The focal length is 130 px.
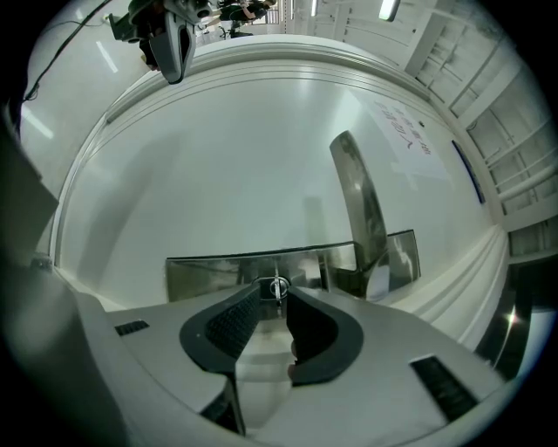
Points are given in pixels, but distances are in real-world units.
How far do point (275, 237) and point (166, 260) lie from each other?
0.143m

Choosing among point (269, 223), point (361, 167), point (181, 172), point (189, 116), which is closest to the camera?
point (361, 167)

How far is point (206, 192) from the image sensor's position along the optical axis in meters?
0.159

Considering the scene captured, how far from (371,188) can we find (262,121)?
21.0 centimetres

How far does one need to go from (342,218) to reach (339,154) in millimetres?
79

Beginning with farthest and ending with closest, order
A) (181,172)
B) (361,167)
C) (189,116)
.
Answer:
(189,116), (181,172), (361,167)

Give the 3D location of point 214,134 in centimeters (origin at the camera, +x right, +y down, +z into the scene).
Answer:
(-11.0, -14.9, 18.9)

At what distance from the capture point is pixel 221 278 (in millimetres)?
125

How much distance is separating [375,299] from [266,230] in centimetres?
11.8

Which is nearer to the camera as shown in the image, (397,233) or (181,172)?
(397,233)

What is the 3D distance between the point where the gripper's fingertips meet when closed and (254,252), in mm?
42

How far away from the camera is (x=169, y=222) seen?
0.484 ft

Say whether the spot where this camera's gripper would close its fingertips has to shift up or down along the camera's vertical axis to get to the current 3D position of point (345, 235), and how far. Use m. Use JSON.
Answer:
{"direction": "up", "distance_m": 0.037}

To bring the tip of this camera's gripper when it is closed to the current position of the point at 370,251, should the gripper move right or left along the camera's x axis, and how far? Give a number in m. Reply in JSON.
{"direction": "right", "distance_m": 0.067}

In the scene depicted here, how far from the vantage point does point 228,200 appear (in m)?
0.155

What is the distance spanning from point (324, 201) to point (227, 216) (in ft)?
0.391

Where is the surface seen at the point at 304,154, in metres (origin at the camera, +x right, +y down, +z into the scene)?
(0.038, -0.095, 0.174)

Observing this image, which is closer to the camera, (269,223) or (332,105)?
(269,223)

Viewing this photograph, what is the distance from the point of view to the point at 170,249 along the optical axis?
0.138 m

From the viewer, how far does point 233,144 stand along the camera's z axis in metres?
0.181

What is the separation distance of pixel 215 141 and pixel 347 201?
8.36 inches

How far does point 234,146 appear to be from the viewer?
0.180 m

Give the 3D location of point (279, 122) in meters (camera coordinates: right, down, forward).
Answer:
(0.003, -0.169, 0.194)

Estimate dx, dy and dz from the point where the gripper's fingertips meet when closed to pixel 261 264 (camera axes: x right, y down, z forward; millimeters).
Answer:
(-10, -10, 24)

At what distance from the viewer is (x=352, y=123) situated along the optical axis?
19.9 centimetres

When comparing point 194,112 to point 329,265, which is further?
point 194,112

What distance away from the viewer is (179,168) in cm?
17.1
